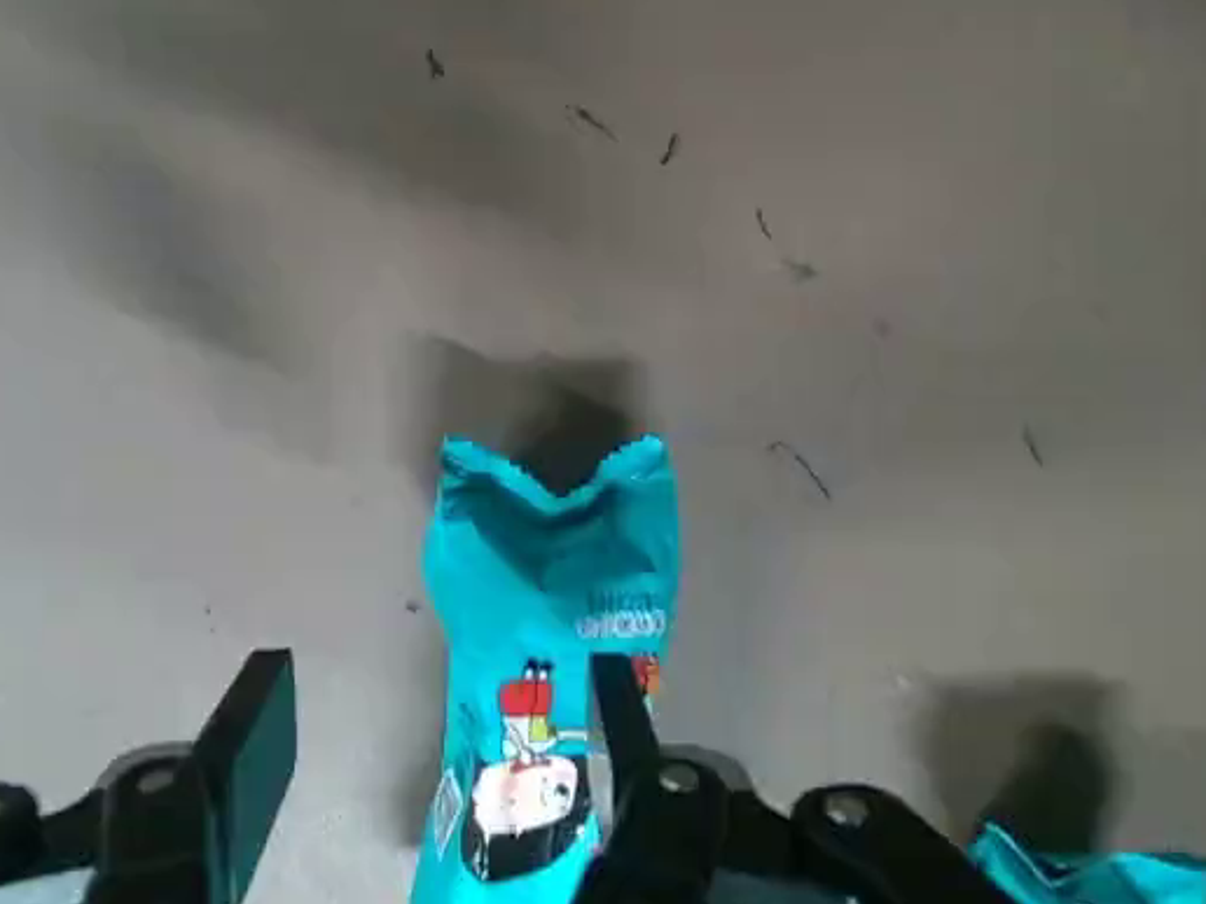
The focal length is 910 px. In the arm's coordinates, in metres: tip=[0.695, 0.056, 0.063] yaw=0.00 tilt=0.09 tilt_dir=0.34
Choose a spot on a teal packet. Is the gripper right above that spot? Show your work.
Teal packet: pixel (545, 578)
Where the gripper would land: (441, 638)
Error right in the image: about 0.020 m
Error up in the image: about 0.013 m
Image right, in the arm's axes = (cos(yaw), sin(yaw)) = (cos(0.00), sin(0.00)) = (1.000, 0.000)
Image up, in the arm's axes = (-sin(yaw), cos(yaw)) = (0.000, 1.000)
Move = error right * image right + error up * image up = 0.020 * (1.000, 0.000) + 0.013 * (0.000, 1.000) = (0.020, 0.013) m
New position = tip + move = (0.695, 0.056) + (0.020, 0.013) = (0.715, 0.069) m
Length of the move = sqrt(0.020^2 + 0.013^2) = 0.024 m
Lined up (within 0.02 m)? 0.024 >= 0.02, so no
